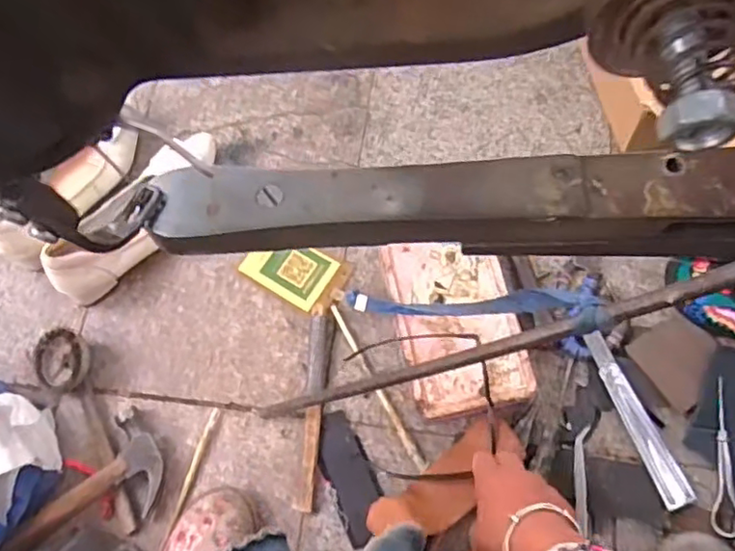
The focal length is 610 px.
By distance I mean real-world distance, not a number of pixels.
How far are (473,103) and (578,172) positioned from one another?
1.906ft

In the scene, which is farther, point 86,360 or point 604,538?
point 86,360

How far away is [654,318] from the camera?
2.018ft

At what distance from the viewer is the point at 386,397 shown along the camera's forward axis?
0.625m

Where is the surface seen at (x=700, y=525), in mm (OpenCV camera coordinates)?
(294, 221, 538)

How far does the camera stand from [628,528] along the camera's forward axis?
1.827 ft

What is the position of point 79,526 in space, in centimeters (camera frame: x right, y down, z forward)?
(-28.2, 24.6, 59.7)

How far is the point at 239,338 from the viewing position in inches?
26.19

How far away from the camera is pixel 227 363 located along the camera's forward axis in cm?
65.8

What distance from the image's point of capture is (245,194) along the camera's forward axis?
19.8cm

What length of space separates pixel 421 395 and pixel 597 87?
432 mm

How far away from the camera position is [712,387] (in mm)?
586

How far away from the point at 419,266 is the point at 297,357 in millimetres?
162

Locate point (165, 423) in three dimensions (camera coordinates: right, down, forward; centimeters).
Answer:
(-21.1, 15.5, 63.7)

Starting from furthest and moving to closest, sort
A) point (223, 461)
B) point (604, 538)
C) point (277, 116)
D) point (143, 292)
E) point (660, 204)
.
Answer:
point (277, 116) > point (143, 292) > point (223, 461) > point (604, 538) > point (660, 204)

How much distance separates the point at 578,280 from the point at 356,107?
34.1 cm

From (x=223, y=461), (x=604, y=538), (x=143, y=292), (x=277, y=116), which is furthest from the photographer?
(x=277, y=116)

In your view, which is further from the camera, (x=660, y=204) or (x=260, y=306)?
(x=260, y=306)

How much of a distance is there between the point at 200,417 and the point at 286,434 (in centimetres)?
9.6

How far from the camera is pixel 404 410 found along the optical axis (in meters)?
0.621

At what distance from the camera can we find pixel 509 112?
0.732 meters

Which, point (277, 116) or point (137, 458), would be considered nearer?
point (137, 458)

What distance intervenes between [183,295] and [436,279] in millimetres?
285
